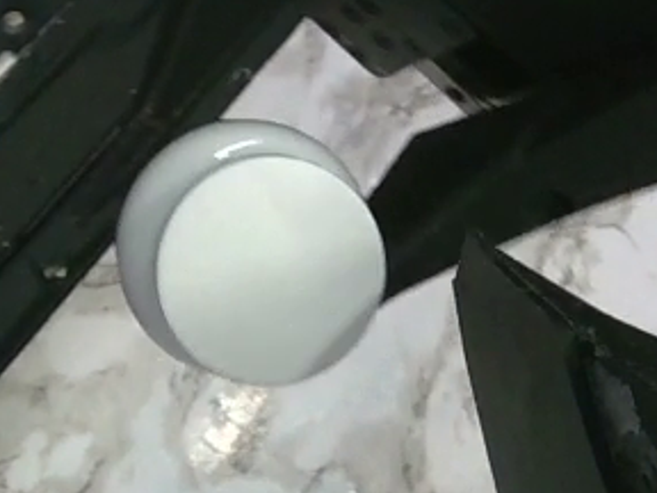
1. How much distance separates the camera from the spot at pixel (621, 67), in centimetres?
16.4 centimetres from the camera.
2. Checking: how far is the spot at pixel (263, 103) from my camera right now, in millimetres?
Around 474 millimetres.
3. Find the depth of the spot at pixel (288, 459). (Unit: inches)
About 17.4 inches.
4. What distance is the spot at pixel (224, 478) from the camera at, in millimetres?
431 millimetres, roughly.
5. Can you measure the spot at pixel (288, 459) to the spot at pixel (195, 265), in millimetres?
312 millimetres
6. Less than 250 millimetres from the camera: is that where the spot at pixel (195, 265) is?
yes
